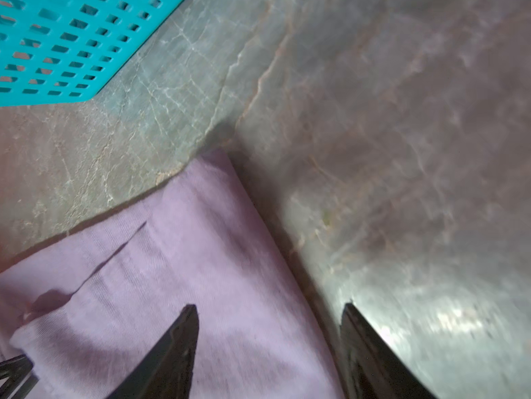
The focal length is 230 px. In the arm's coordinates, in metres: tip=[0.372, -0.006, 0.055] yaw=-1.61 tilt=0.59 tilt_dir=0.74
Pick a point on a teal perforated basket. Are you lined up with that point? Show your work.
Teal perforated basket: pixel (35, 46)
Going straight down, the gripper lands at: (295, 285)
Gap right in the picture ≈ -0.127 m
Gap up in the picture ≈ 0.120 m
Picture right, in the arm's axes = (cos(yaw), sin(yaw)) = (cos(-1.61), sin(-1.61)) = (-0.039, -0.999)
Picture up, in the arm's axes = (-sin(yaw), cos(yaw)) = (0.999, -0.039)
Move = gap right × picture right + gap up × picture up = -0.127 × (-0.039, -0.999) + 0.120 × (0.999, -0.039) = (0.125, 0.122) m
New position = tip + move = (0.372, -0.006) + (0.125, 0.122) = (0.497, 0.116) m
Distance to move = √(0.125² + 0.122²) = 0.175 m
Lined up (within 0.02 m)? 0.175 ≥ 0.02, so no
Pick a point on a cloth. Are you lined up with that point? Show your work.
Cloth: pixel (99, 294)
Going straight down, the gripper lands at: (295, 285)
Gap right in the picture ≈ -0.162 m
Gap up in the picture ≈ -0.034 m
Picture right, in the arm's axes = (cos(yaw), sin(yaw)) = (cos(-1.61), sin(-1.61)) = (-0.039, -0.999)
Picture up, in the arm's axes = (-sin(yaw), cos(yaw)) = (0.999, -0.039)
Move = gap right × picture right + gap up × picture up = -0.162 × (-0.039, -0.999) + (-0.034) × (0.999, -0.039) = (-0.028, 0.163) m
New position = tip + move = (0.372, -0.006) + (-0.028, 0.163) = (0.344, 0.157) m
Distance to move = √((-0.028)² + 0.163²) = 0.165 m
Lined up (within 0.02 m)? 0.165 ≥ 0.02, so no
